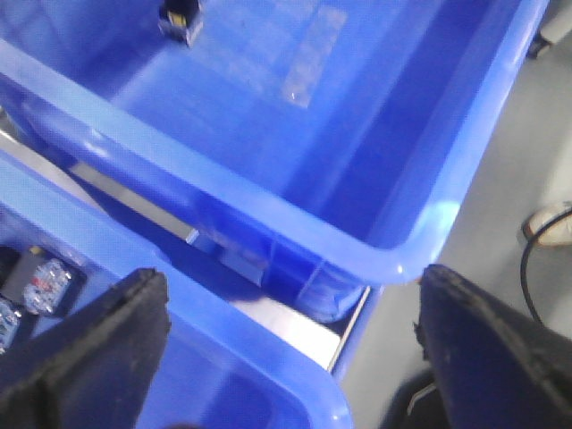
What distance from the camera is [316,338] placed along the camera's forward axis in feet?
1.08

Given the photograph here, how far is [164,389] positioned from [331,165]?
22.7 centimetres

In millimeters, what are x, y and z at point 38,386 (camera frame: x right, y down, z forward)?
(-36, 28, 64)

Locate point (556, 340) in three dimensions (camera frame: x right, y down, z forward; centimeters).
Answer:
(4.6, 2.4, 7.6)

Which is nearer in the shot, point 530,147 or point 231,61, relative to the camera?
point 231,61

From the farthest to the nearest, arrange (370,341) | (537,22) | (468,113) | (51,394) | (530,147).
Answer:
1. (530,147)
2. (370,341)
3. (537,22)
4. (468,113)
5. (51,394)

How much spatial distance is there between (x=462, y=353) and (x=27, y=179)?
0.719 ft

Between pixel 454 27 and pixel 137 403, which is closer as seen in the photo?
pixel 137 403

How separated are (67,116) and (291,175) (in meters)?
0.21

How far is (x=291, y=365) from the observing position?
0.602 ft

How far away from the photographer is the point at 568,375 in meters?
0.07

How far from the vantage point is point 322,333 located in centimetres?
33.1

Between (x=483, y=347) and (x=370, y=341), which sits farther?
(x=370, y=341)

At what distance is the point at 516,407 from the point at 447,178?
0.16 metres

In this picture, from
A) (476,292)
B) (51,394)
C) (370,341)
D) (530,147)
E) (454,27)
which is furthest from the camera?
(530,147)

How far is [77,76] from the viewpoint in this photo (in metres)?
0.42

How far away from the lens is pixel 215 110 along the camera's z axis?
0.42 meters

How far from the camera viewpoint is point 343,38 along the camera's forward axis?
1.534ft

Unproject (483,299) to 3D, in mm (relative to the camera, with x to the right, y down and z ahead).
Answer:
(39, 21, 88)

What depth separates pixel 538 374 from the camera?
0.07 m

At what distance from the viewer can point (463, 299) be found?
0.298ft

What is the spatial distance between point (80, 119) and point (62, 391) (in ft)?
0.59

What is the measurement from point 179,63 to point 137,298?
38.2cm
